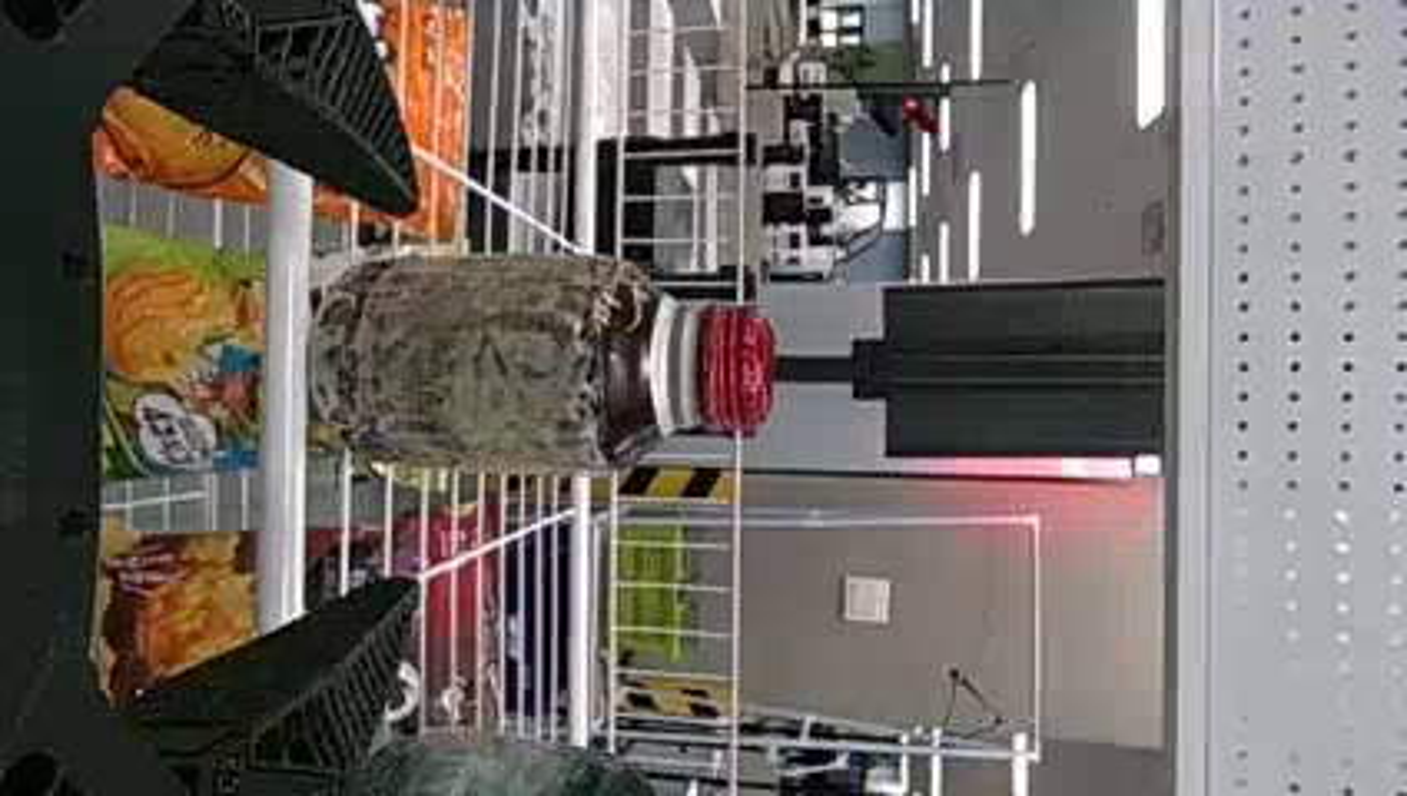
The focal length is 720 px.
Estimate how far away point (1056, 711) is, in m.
1.915
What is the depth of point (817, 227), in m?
8.346
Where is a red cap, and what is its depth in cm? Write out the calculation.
Pixel: (735, 336)
Edges: (738, 310), (738, 429)
Size in the image = 429 - 310 = 119 px
Real size ≈ 3.4 cm
Distance = focal length * real size / size in the image = 720 * 3.4 / 119 = 20.6 cm
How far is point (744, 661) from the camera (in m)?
2.059
